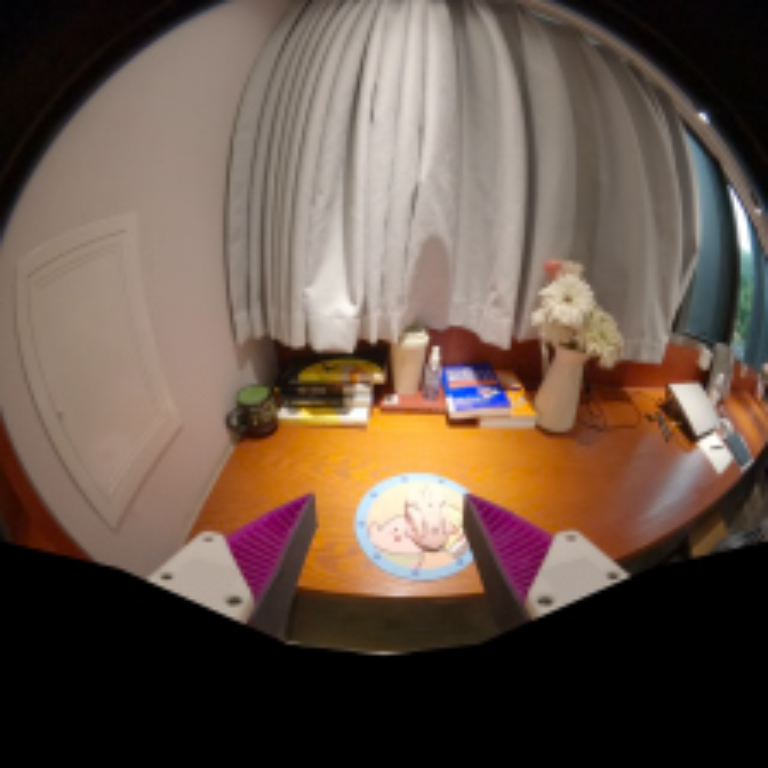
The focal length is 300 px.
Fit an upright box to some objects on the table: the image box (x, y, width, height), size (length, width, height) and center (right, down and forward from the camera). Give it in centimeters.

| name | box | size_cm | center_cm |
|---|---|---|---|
| round cartoon placemat | [357, 473, 116, 106] | [19.9, 18.3, 4.5] | [4.8, 21.2, 44.9] |

